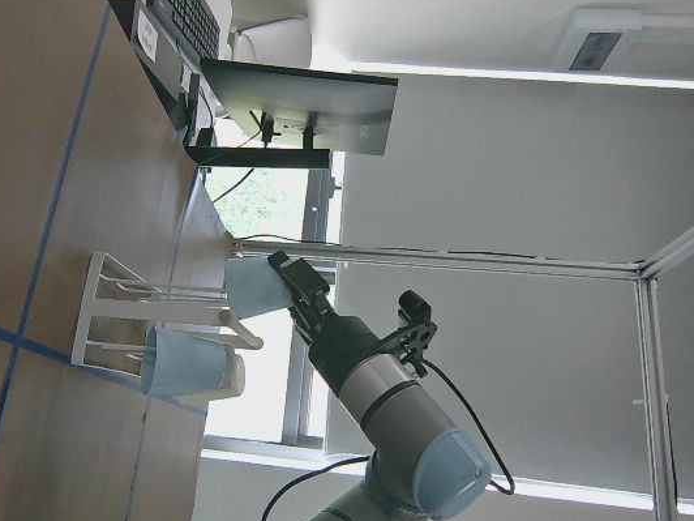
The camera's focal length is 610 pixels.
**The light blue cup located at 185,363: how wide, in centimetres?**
A grasp on the light blue cup located at 185,363 requires a jaw opening of about 6.7 cm.

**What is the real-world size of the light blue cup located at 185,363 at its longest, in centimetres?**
Physically, the light blue cup located at 185,363 is about 10.1 cm in length.

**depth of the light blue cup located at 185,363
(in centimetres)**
The distance between the lens and the light blue cup located at 185,363 is 66.7 cm.

